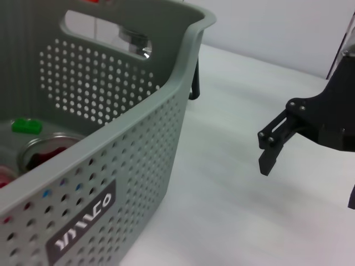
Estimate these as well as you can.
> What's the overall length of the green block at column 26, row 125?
around 3.4 cm
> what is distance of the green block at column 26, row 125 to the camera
around 41.1 cm
